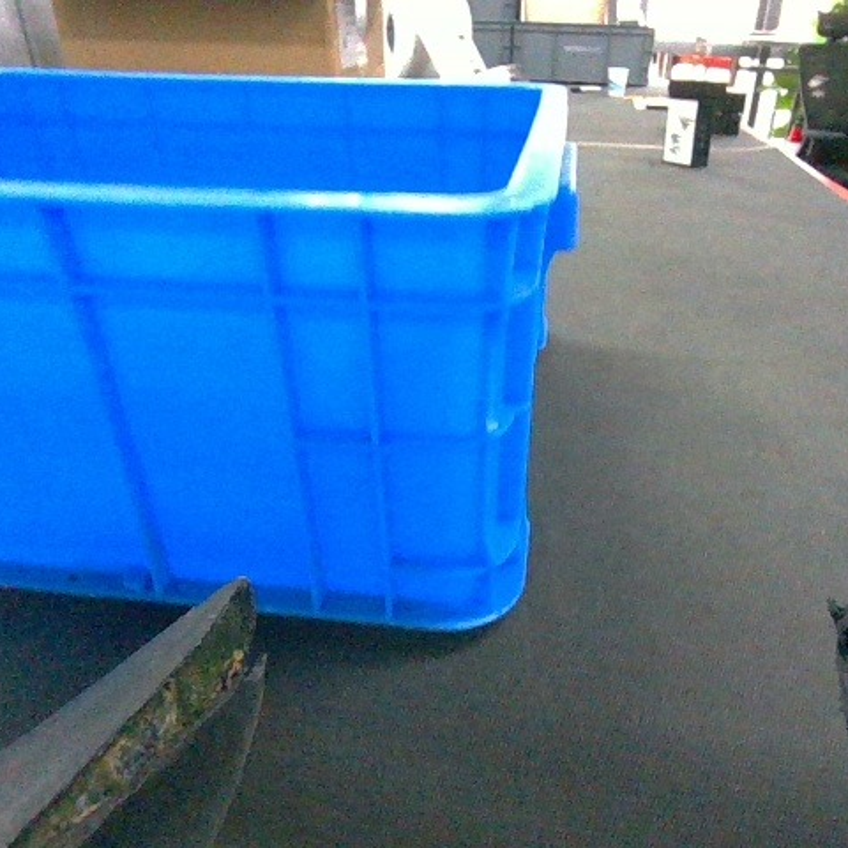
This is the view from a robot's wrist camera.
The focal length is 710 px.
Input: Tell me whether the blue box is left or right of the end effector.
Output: left
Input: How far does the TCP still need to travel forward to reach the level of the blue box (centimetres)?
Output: 12.5 cm
